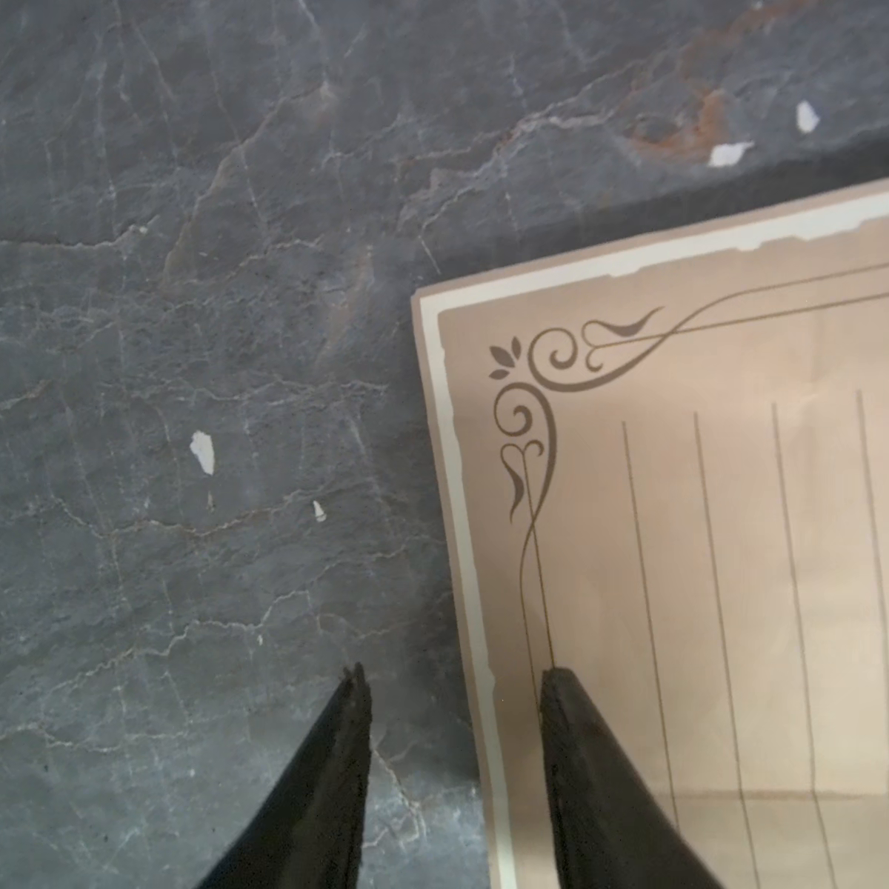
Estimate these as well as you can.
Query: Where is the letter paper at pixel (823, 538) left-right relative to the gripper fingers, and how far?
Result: right by 2.5 inches
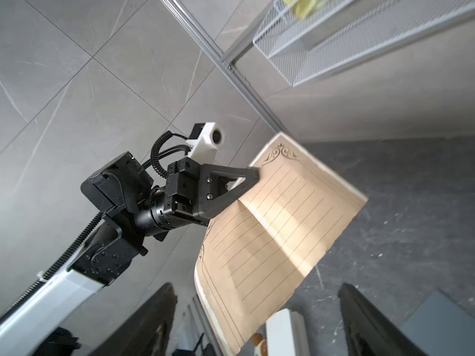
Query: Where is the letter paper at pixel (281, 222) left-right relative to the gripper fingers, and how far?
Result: right by 0.9 inches
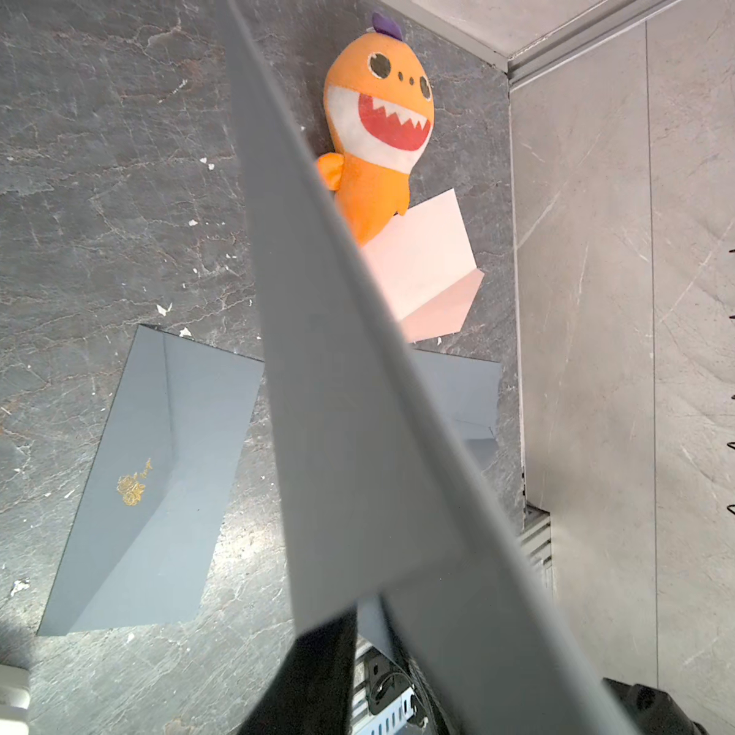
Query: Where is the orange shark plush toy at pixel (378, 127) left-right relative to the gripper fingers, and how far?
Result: left by 0.8 inches
